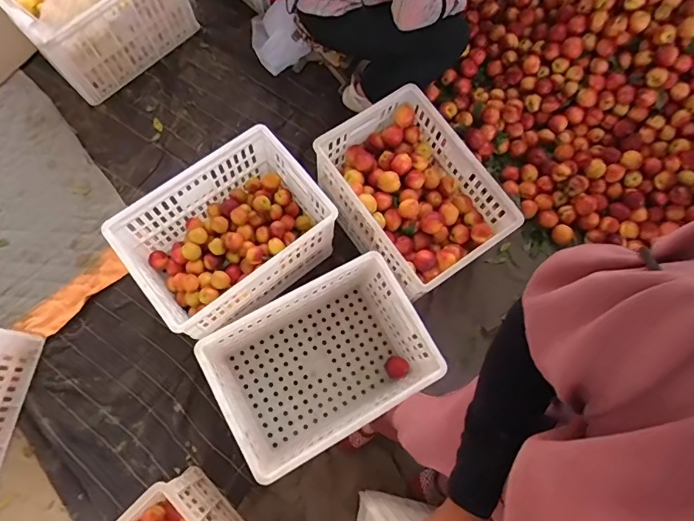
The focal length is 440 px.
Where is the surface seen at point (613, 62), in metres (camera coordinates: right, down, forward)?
(0.876, -0.651, 1.473)

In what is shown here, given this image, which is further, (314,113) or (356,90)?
(314,113)

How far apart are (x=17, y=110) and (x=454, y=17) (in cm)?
143.2

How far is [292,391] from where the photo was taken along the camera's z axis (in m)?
1.292

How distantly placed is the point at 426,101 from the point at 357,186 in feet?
0.973

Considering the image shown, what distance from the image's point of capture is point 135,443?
1.227 m

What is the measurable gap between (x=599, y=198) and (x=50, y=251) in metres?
1.773

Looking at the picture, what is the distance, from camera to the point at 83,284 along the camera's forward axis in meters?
1.341

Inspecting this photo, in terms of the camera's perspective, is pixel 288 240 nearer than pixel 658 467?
No

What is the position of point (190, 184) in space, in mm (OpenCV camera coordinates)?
(-425, -206, 1201)

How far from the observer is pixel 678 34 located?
4.639 ft

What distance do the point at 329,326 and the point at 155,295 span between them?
519 mm

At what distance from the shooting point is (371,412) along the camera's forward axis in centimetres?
103.3

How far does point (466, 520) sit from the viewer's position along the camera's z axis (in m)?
0.439

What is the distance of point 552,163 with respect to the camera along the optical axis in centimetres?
152.2

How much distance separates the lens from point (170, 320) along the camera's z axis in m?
1.056

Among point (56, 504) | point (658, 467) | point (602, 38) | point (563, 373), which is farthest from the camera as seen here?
point (602, 38)

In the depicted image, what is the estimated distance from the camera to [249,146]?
124.7 cm

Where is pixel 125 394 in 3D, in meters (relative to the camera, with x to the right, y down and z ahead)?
(-0.638, 0.386, 1.268)

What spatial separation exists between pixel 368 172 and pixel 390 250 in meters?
0.269

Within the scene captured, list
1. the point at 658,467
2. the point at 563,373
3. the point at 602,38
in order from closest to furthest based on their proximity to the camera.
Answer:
the point at 658,467 < the point at 563,373 < the point at 602,38

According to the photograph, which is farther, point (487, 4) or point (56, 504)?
point (487, 4)

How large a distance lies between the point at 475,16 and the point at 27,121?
1.577m
